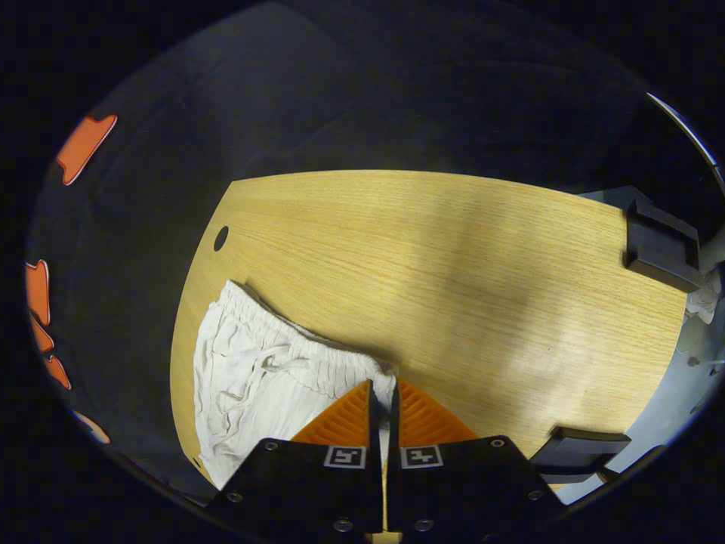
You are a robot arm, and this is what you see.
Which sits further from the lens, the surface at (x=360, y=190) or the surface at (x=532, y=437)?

the surface at (x=360, y=190)

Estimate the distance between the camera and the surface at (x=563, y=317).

12.0 cm

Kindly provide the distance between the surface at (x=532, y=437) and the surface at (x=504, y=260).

15.3 cm

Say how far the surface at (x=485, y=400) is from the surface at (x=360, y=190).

25.2 cm

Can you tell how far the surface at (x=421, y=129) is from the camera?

57.6 cm

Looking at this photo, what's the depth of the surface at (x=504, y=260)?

15.6 cm

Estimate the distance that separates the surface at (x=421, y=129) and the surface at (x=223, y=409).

83.6 cm

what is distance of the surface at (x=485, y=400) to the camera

12.8 cm

